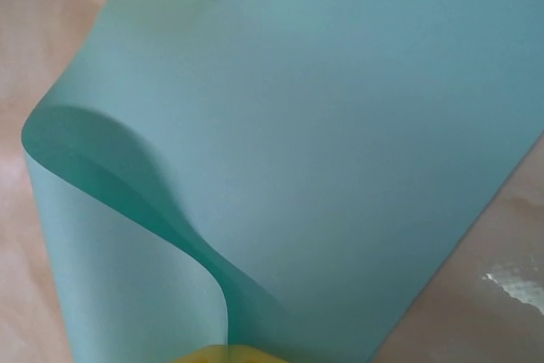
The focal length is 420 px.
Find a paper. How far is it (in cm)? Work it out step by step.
Position in the image: (288, 140)
Endpoints: (32, 179), (524, 153)
Size in pixels = sqrt((524 - 32)**2 + (179 - 153)**2) = 493 px
Real size ~ 11.1 cm
Depth = focal length * real size / size in pixels = 420 * 11.1 / 493 = 9.5 cm
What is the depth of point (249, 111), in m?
0.092
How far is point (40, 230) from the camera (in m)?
0.116
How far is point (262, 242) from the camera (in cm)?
9.2
